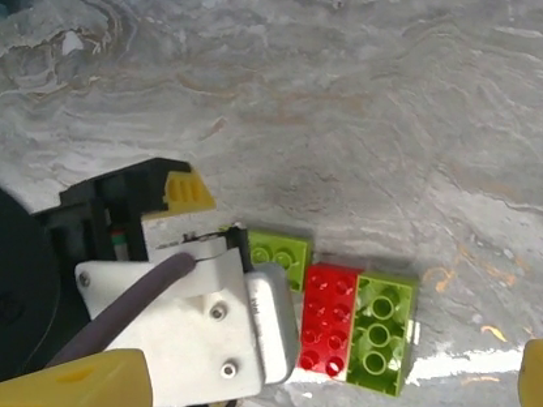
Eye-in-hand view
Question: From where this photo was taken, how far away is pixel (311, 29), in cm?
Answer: 31.6 cm

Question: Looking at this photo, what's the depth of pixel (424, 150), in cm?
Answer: 28.8 cm

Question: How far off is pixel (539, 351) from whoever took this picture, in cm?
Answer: 8.3 cm

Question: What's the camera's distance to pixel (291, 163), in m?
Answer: 0.327 m

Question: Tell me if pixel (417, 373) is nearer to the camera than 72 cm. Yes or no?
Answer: Yes

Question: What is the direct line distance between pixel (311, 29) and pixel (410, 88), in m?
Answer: 0.075 m

